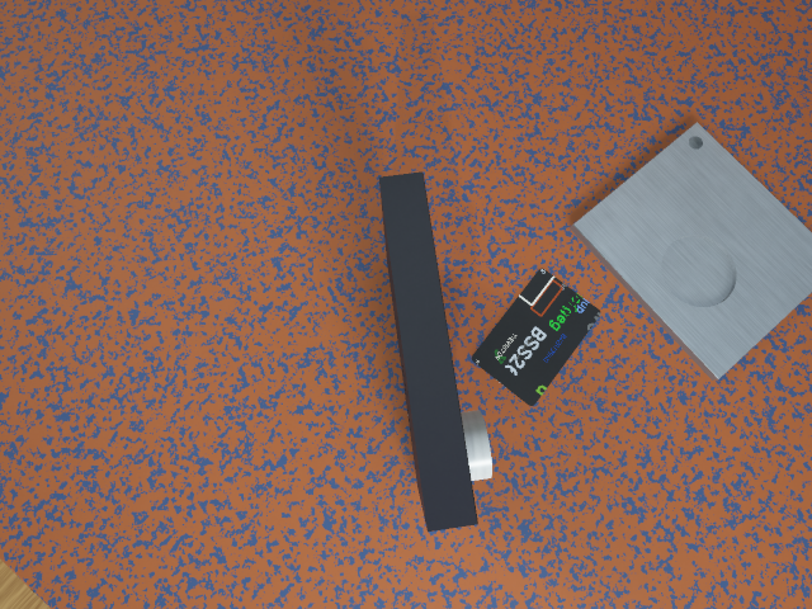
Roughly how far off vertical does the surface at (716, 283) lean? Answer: 90 deg.
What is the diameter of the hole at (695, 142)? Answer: 0.4 in.
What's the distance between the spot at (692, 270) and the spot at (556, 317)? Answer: 4.1 in.
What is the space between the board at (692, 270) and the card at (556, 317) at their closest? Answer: 1.0 in.
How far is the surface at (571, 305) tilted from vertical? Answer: 90 deg.
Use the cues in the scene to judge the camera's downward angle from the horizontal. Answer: 78 deg.
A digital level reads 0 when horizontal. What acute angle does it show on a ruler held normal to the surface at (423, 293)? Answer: 90 deg.
